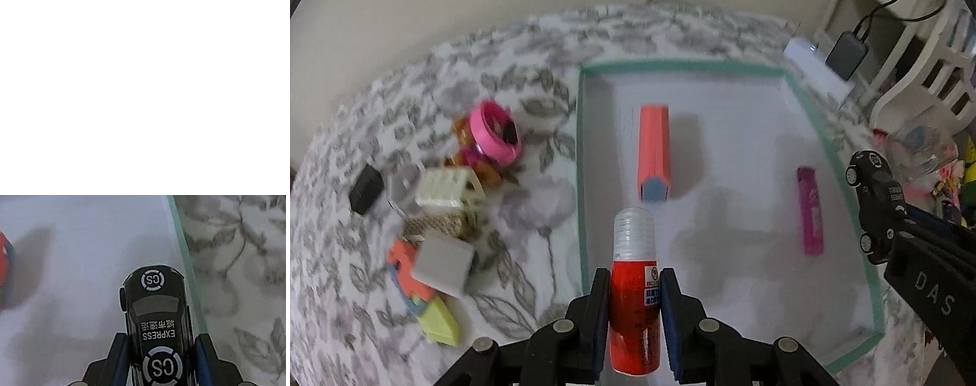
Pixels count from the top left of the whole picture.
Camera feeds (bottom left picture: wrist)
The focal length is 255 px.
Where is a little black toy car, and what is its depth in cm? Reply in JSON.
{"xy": [158, 334], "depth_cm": 11.0}
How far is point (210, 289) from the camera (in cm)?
23.0
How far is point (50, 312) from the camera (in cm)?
20.4
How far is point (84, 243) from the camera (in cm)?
23.5
